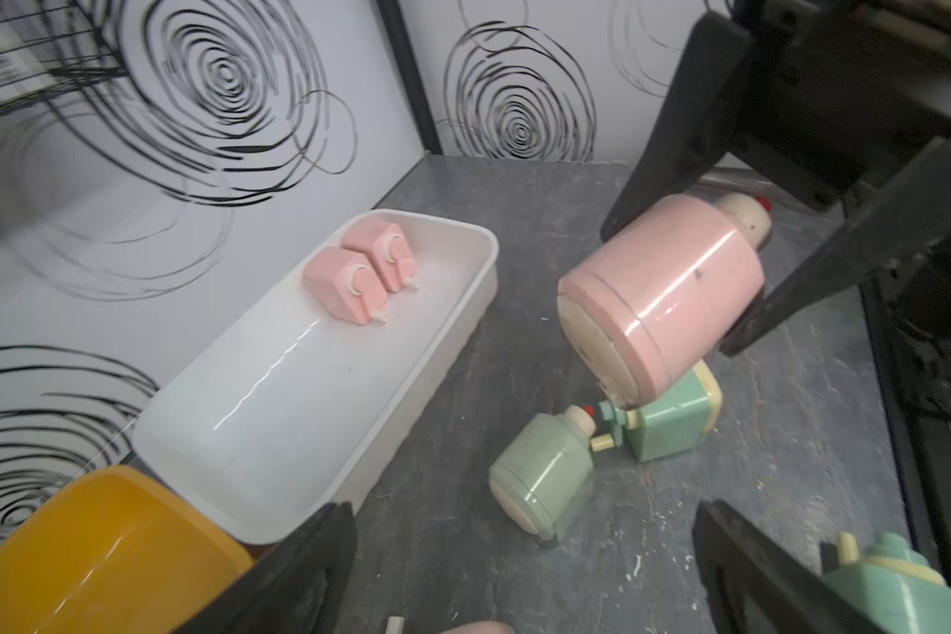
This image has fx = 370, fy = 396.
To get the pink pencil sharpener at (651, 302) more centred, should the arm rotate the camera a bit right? yes
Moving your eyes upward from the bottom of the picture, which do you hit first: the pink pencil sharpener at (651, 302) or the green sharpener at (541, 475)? the green sharpener
